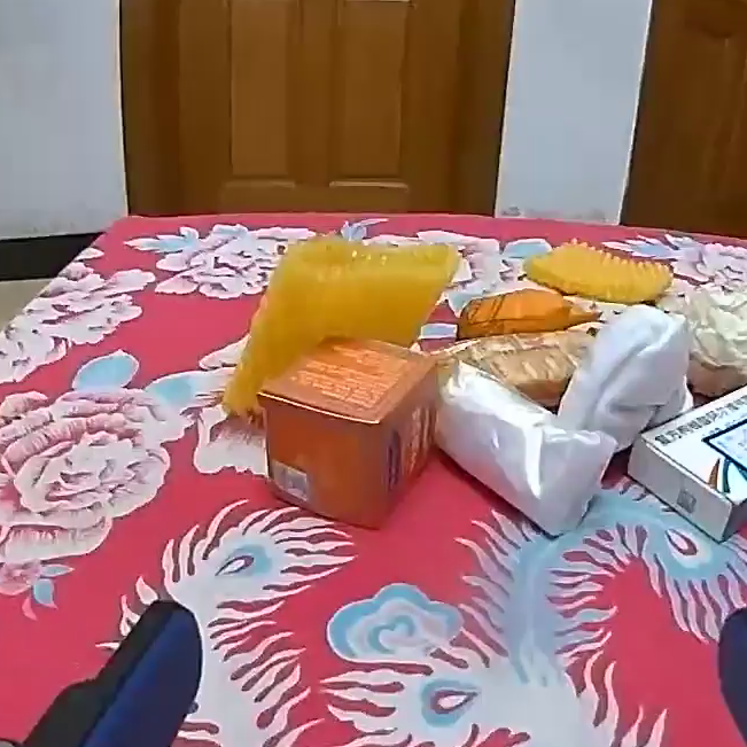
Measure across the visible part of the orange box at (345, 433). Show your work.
Actual size ≈ 6.3 cm
Edge pixels: (338, 518), (353, 339)
Size in pixels = √((353 − 338)² + (518 − 339)²) = 180 px
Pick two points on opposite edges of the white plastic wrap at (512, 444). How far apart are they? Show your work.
Actual size ≈ 3.4 cm
Edge pixels: (490, 489), (534, 403)
Size in pixels = √((534 − 490)² + (489 − 403)²) = 97 px
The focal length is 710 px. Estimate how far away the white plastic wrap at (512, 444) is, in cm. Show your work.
Depth = focal length × actual size ÷ size in pixels = 710 × 3.4 ÷ 97 = 24.9 cm
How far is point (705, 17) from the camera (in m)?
1.835
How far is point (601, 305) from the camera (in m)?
0.407
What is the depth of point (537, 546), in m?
0.236
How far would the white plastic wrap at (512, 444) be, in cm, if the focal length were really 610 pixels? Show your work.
Depth = focal length × actual size ÷ size in pixels = 610 × 3.4 ÷ 97 = 21.4 cm
